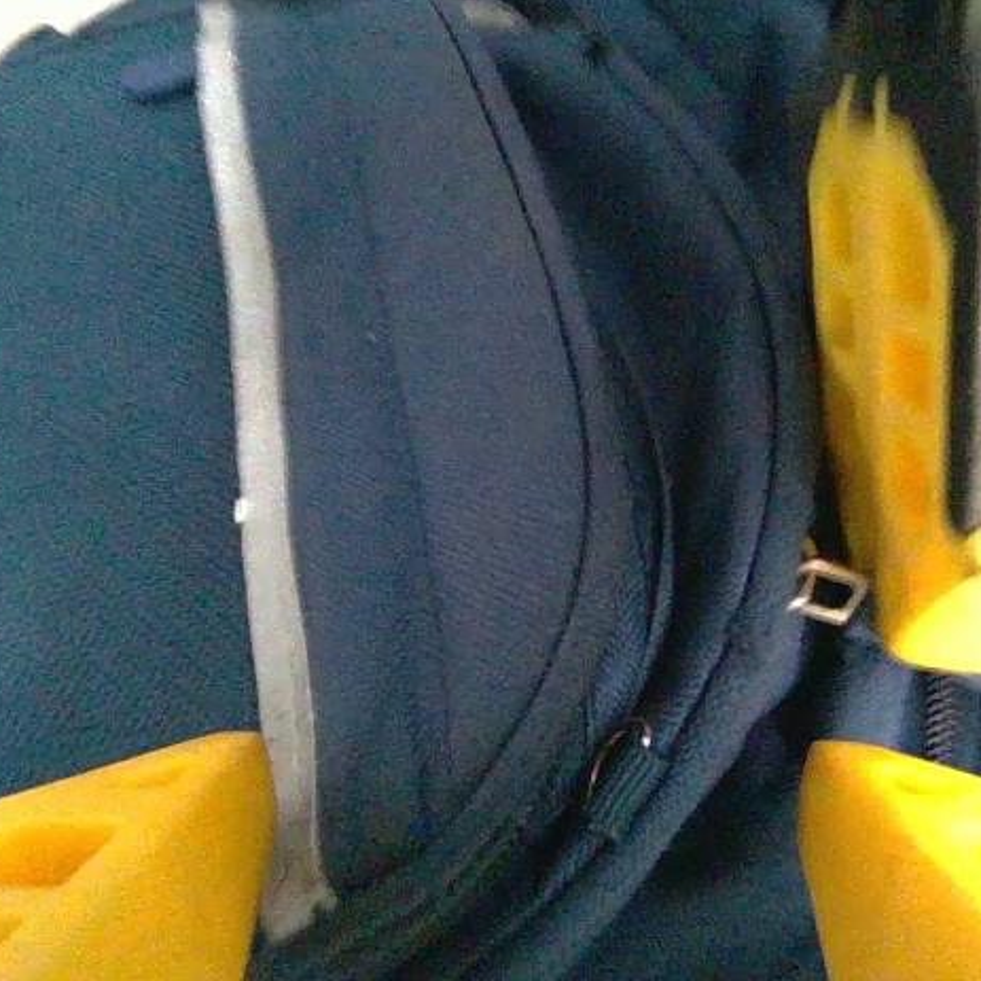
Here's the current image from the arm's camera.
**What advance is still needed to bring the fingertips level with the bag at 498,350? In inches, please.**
The bag at 498,350 is 1.9 in ahead.

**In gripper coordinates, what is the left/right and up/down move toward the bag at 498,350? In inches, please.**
You'd move 0.2 in left and 1.4 in up.

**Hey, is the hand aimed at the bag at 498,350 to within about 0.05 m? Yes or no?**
yes

